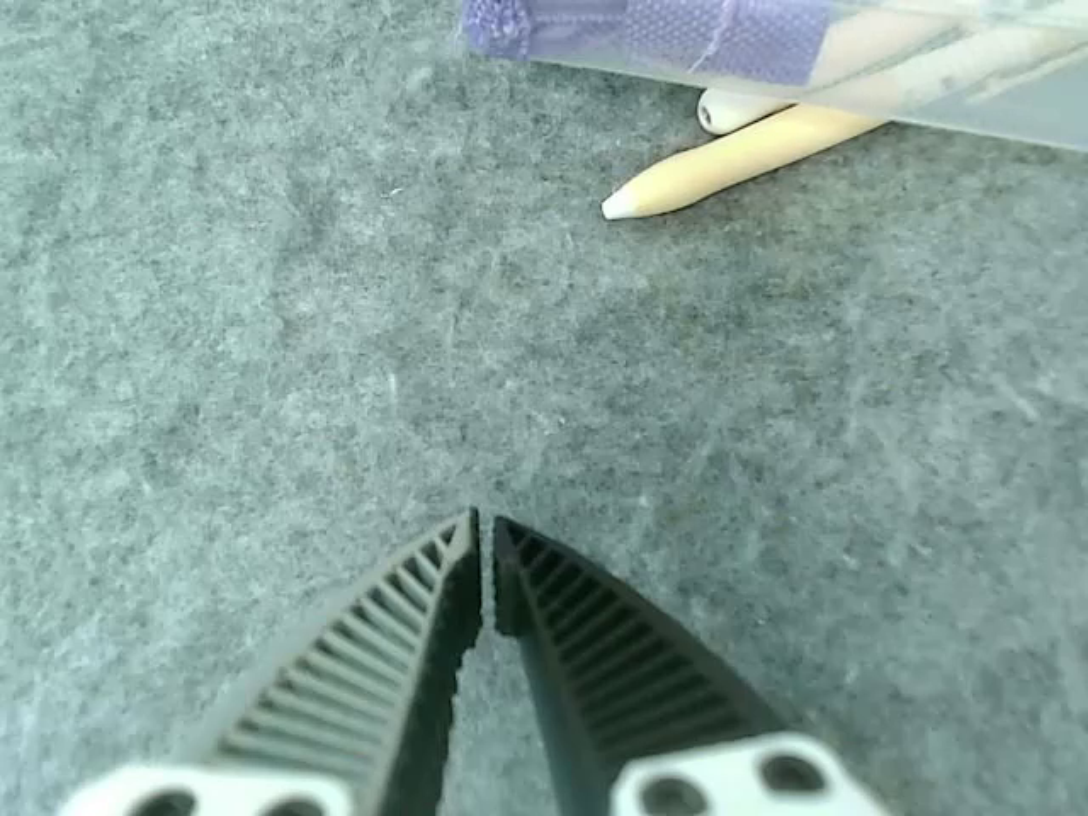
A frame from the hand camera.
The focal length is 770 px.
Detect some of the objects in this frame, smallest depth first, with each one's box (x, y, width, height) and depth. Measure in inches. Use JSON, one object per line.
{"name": "yellow stylus pen", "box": [602, 26, 483, 193], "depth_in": 6.6}
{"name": "white cylindrical stick", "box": [697, 88, 92, 46], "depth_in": 6.7}

